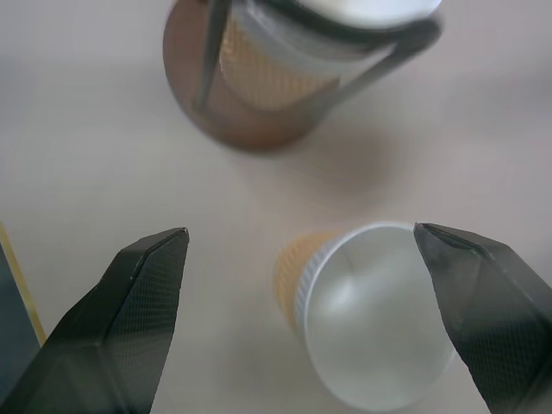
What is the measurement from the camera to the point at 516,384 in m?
0.064

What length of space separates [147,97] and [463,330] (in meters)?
0.199

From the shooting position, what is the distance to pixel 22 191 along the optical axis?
0.190m

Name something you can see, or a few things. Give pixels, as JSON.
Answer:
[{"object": "loose paper cup", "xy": [363, 324]}]

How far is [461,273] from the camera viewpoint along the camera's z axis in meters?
0.078

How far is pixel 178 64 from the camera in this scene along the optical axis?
8.25 inches

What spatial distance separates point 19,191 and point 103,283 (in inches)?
6.59

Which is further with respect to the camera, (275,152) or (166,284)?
(275,152)

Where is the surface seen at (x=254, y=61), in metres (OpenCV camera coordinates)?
(-0.008, -0.064, 0.150)

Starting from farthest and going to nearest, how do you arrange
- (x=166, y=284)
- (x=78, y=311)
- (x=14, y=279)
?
(x=14, y=279), (x=166, y=284), (x=78, y=311)

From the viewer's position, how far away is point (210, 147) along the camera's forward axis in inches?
8.46

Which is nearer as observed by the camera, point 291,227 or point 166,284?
point 166,284

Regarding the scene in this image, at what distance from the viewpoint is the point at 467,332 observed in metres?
0.076

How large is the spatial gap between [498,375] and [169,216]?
0.180m

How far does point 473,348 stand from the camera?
0.244 ft

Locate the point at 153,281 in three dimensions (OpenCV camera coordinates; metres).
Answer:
(-0.026, 0.016, 0.074)

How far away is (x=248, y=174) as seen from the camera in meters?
0.221
